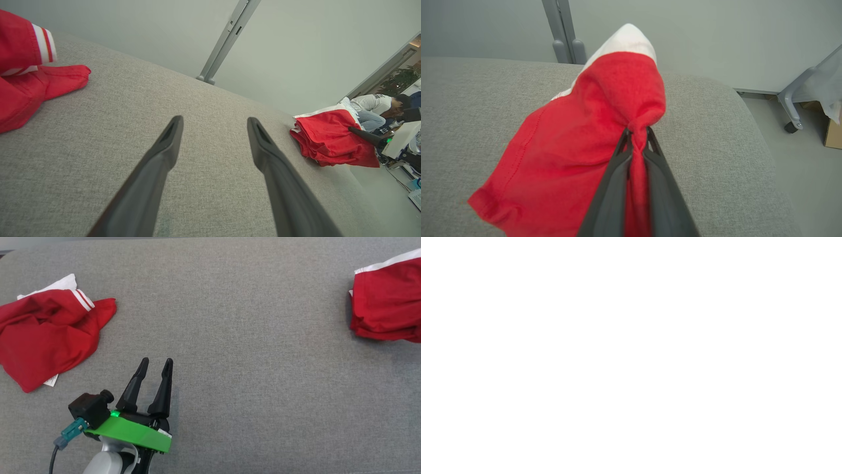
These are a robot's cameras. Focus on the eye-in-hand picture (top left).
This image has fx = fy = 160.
<question>Camera-to-point (x=289, y=54) range? Reply in plain English.</question>
<answer>The z-distance from the camera to point (x=289, y=54) is 70.8 centimeters.</answer>
<question>What depth does the camera see point (x=208, y=58) at? Reply in plain English.</question>
<answer>The distance from the camera to point (x=208, y=58) comes out to 66.0 centimeters.</answer>
<question>Point (x=345, y=122) — depth? Reply in plain English.</question>
<answer>Point (x=345, y=122) sits 37.8 centimeters from the camera.</answer>
<question>What distance separates point (x=365, y=201) from the camera? Reply in plain English.</question>
<answer>Seen from the camera, point (x=365, y=201) lies at a depth of 39.6 centimeters.</answer>
<question>Compute the depth of point (x=168, y=10) in camera coordinates. Reply in plain English.</question>
<answer>Looking through the camera, point (x=168, y=10) is about 49.1 centimeters away.</answer>
<question>What's the camera's distance to point (x=168, y=8)? Reply in plain English.</question>
<answer>In this image, the depth of point (x=168, y=8) is roughly 48.9 centimeters.</answer>
